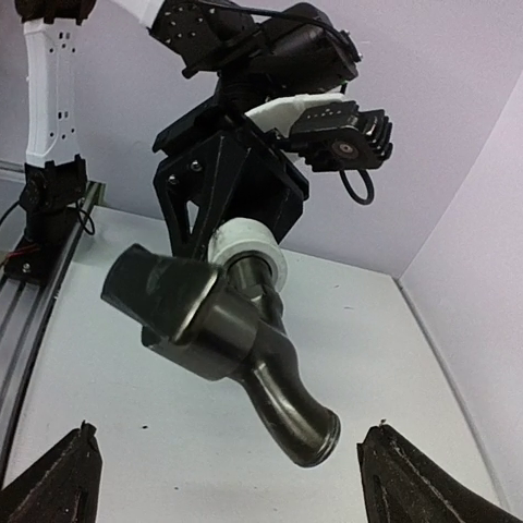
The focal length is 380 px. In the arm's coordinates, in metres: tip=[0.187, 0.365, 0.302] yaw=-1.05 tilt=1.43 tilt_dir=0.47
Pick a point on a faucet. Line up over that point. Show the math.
Faucet: pixel (216, 327)
Where the gripper would land: below the image
Offset right in the image ≈ -0.013 m
Offset up in the image ≈ 0.026 m
Image right, in the arm's axes = (cos(yaw), sin(yaw)) = (cos(-1.05), sin(-1.05)) = (0.498, -0.867)
Image up, in the arm's axes = (-sin(yaw), cos(yaw)) = (0.867, 0.498)
Move = offset right * image right + offset up * image up = -0.013 * (0.498, -0.867) + 0.026 * (0.867, 0.498) = (0.016, 0.024) m
Goal = tip + move = (0.187, 0.365) + (0.016, 0.024) = (0.203, 0.389) m
Length of the move = sqrt(0.016^2 + 0.024^2) = 0.029 m
Lined up before moving (within 0.02 m)? 0.029 >= 0.02, so no
